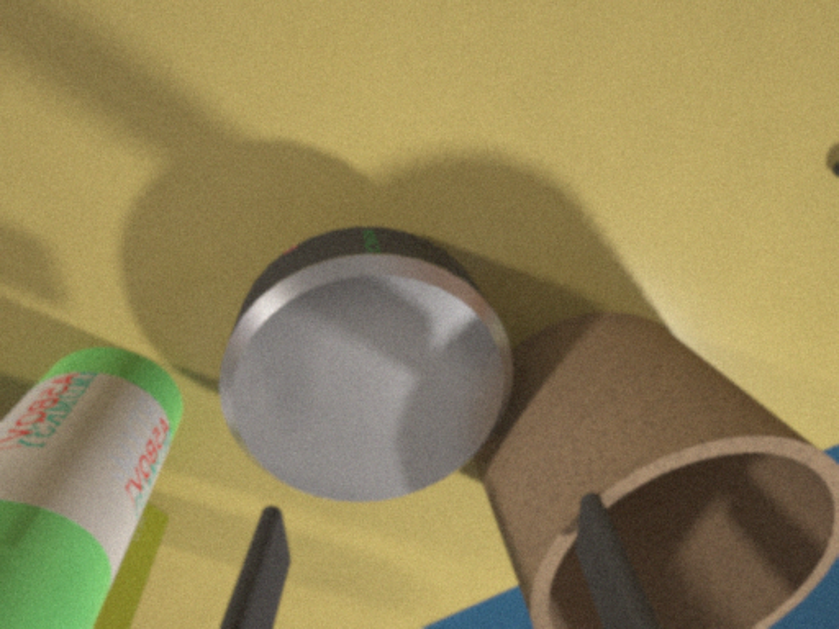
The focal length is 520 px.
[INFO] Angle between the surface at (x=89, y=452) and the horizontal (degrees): 90
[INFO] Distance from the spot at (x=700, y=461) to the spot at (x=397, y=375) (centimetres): 13.5
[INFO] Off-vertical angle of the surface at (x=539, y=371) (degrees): 0
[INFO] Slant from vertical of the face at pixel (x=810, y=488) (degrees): 1
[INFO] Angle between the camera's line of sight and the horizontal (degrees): 63
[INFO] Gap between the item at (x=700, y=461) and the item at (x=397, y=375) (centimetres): 0.5
